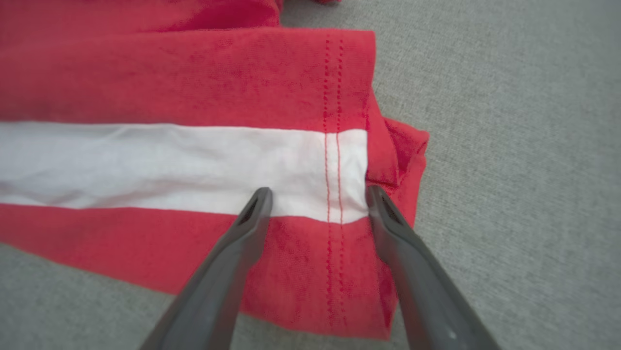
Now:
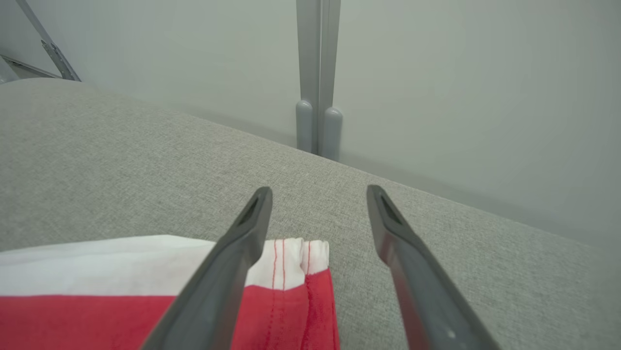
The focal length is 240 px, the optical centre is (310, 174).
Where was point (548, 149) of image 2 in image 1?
out of view
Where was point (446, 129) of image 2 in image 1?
out of view
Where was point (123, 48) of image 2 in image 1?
out of view
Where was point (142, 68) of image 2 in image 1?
out of view
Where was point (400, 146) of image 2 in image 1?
out of view
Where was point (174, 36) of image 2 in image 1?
out of view
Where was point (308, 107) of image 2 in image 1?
out of view
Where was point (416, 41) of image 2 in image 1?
out of view
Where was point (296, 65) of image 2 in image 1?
out of view
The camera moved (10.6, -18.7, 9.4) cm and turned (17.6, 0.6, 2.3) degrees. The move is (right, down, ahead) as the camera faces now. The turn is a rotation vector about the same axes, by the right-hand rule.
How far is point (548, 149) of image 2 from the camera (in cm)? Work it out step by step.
Match in image 1: out of view, so can't triangulate
Estimated depth ≈ 35.4 cm
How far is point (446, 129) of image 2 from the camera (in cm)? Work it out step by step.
Match in image 1: out of view, so can't triangulate
Estimated depth ≈ 40.2 cm
